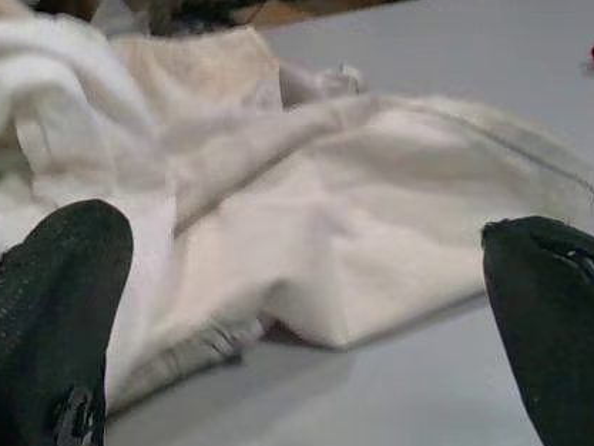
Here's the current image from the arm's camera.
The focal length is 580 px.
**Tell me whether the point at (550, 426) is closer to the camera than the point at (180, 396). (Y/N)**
Y

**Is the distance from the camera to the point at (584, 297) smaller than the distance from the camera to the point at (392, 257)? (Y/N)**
Y

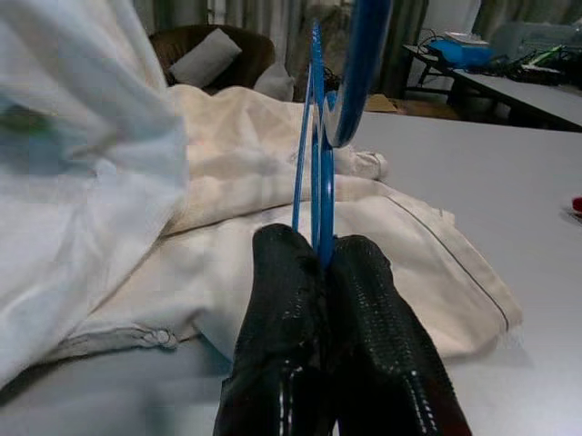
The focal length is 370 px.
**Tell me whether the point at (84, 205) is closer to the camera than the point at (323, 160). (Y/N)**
N

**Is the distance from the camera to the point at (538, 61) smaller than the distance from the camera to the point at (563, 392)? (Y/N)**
N

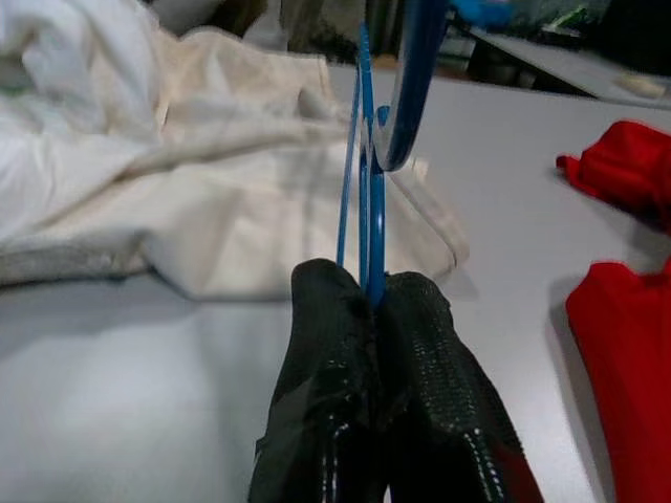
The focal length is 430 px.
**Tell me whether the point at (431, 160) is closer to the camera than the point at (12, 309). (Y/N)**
N

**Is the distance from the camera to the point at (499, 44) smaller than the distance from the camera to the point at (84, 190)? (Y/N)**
N

